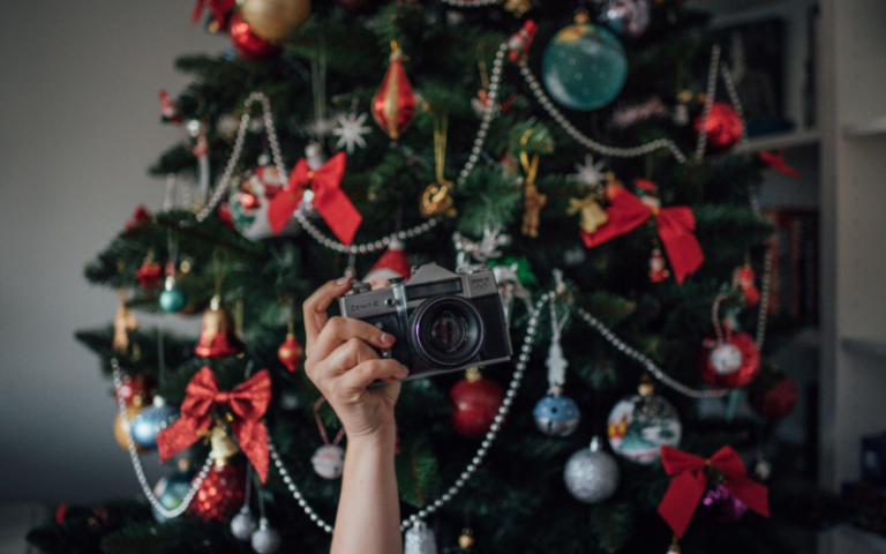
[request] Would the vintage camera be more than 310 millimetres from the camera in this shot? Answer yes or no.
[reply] yes
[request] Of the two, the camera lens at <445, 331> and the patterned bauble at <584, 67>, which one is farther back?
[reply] the patterned bauble
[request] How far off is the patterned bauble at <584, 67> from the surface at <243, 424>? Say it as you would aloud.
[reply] five hundred twelve millimetres
